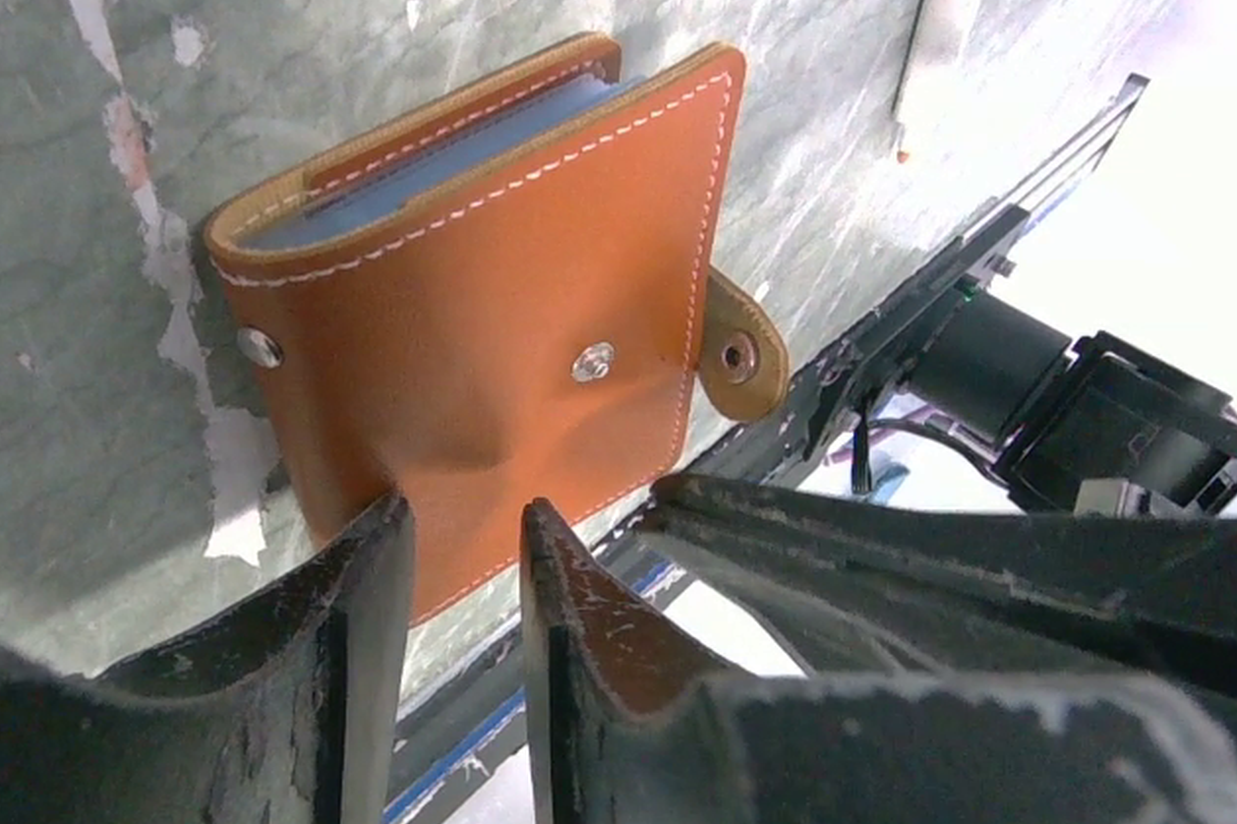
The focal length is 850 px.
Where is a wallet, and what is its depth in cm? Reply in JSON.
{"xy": [478, 294], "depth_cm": 12.0}
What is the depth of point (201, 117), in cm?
9.5
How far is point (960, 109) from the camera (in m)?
0.300
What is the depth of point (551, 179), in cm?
11.4
